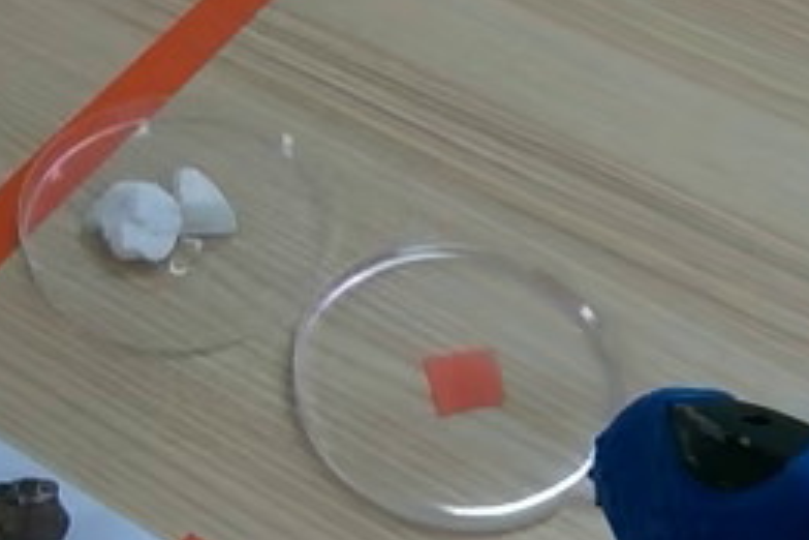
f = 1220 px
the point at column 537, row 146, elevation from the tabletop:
0 centimeters
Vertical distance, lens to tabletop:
28 centimeters
